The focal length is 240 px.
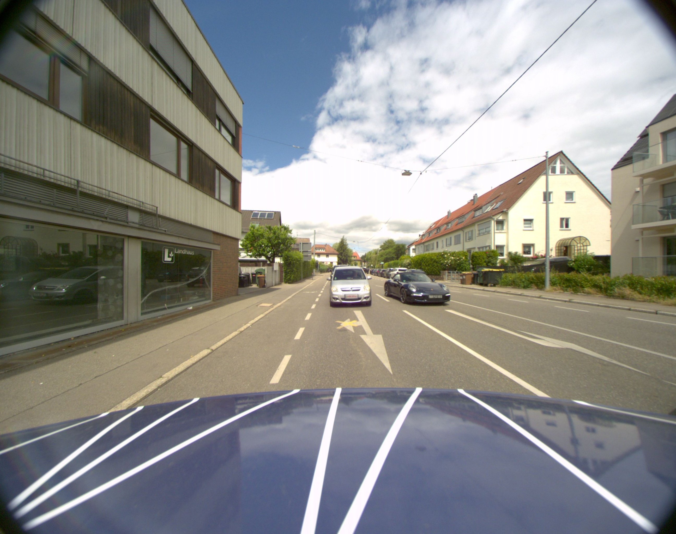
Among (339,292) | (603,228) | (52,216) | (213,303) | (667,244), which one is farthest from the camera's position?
(603,228)

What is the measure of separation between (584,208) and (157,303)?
3872cm

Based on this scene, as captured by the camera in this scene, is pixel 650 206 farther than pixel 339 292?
Yes

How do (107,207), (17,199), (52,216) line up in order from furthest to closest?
(107,207) → (52,216) → (17,199)

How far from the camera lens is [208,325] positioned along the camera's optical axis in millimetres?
6887

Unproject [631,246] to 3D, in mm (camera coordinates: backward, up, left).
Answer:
(-13619, 1313, -16751)

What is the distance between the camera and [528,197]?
26.1m

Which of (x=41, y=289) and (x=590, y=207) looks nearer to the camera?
(x=41, y=289)

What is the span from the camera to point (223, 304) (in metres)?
10.2

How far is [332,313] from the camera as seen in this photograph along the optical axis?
28.4 ft

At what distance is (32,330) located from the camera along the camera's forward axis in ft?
18.5

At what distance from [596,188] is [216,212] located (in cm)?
3707

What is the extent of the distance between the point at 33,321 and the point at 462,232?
139 feet

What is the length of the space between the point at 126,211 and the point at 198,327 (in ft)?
11.4

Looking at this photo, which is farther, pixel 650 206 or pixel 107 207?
pixel 650 206

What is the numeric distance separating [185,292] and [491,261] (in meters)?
28.2

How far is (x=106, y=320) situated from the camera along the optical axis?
236 inches

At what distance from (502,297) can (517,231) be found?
18037 mm

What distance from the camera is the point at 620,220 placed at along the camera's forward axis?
555 inches

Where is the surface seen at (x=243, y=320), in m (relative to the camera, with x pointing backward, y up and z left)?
(-7.62, -1.62, 3.09)

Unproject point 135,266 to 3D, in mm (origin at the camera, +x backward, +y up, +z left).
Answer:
(-6383, 91, 5484)

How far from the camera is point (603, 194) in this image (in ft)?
83.9

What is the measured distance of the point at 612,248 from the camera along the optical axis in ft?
47.4
